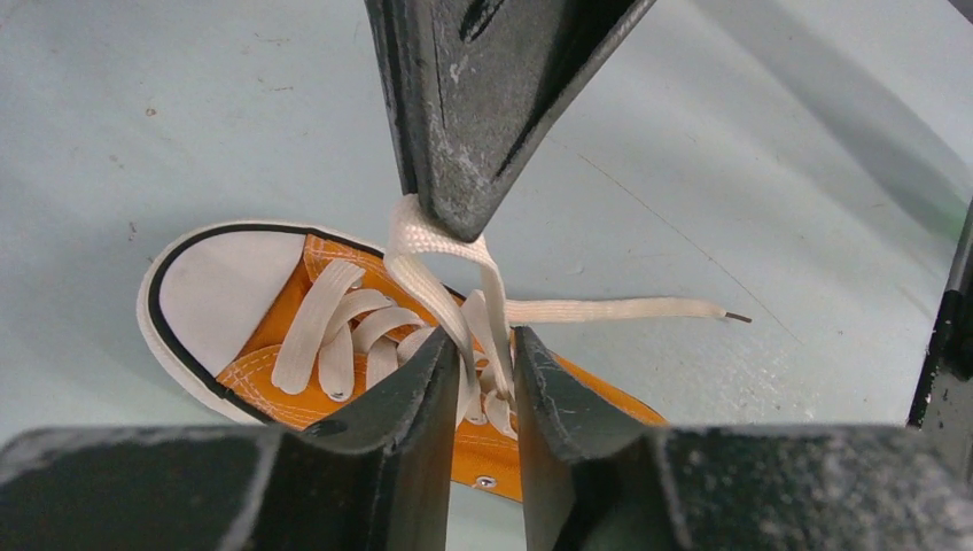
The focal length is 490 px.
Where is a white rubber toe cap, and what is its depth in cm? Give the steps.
Location: (224, 278)
Endpoints: (180, 342), (254, 230)
Size in the image = √((254 − 180)² + (342 − 230)²) = 134 px
Real size ≈ 4.9 cm
Distance = focal length × real size ÷ size in the image = 490 × 4.9 ÷ 134 = 17.9 cm
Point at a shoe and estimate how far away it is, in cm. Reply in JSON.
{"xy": [285, 316], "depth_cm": 18.1}
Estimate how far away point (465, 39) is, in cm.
8.4
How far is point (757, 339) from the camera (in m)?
0.306
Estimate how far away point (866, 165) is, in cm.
38.1
